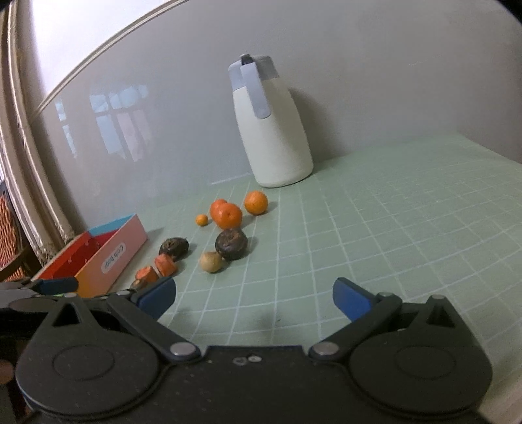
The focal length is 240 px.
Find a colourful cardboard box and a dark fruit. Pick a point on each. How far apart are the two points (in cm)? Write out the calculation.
Colourful cardboard box: at (97, 256), depth ≈ 31.0 cm
Dark fruit: at (231, 242), depth ≈ 29.2 cm
Gap in the image plane ≈ 21.2 cm
Depth gap = 31.0 − 29.2 = 1.8 cm
Total distance = √(gap in the image plane² + depth gap²) = √(21.2² + 1.8²) = 21.3 cm
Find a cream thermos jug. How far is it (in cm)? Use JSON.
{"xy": [267, 115], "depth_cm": 36.4}
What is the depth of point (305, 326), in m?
0.173
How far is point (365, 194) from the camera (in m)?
0.332
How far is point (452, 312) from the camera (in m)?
0.062
